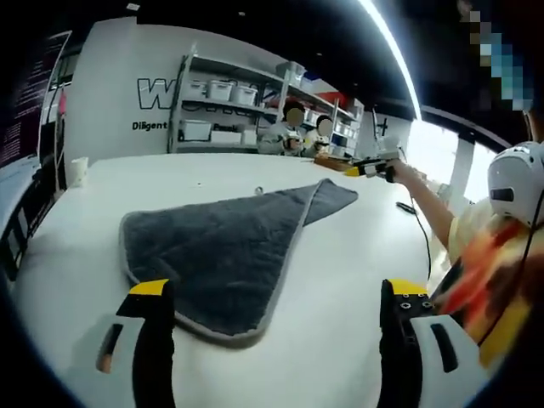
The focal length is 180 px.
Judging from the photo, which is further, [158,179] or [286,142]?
[286,142]

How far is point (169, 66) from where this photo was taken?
166.0 cm

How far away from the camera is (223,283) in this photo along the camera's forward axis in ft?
0.61

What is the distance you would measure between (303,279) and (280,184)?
0.44m

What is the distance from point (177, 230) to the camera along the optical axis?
0.26 metres

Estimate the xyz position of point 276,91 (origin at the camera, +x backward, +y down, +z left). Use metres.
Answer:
(-3.007, -2.169, -0.020)

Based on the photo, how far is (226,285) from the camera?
7.27 inches

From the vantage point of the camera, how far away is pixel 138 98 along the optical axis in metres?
1.58

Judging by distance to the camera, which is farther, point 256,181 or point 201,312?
point 256,181

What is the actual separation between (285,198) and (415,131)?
6.25 meters

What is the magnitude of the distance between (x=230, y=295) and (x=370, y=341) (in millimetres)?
168

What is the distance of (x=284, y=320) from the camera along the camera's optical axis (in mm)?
165

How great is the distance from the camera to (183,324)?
0.13m

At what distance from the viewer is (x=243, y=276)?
0.670ft

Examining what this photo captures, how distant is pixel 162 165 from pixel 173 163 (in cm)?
5.5

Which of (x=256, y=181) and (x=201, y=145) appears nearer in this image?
(x=256, y=181)

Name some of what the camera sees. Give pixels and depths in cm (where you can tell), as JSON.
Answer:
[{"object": "grey towel", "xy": [217, 255], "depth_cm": 22.7}, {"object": "white table", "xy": [340, 255], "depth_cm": 29.5}, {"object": "white cup", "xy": [78, 169]}, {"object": "patterned orange sleeve", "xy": [484, 280]}]

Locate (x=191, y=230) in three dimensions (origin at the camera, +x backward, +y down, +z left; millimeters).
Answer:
(-266, 43, 135)
